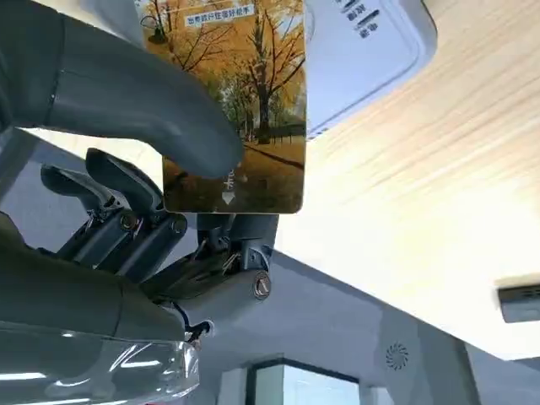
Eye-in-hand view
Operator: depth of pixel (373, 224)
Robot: 27.8 cm
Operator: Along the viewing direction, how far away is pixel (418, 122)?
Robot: 20.3 cm
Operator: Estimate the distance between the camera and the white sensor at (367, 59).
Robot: 14.2 cm
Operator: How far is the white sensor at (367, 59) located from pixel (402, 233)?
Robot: 17.4 cm
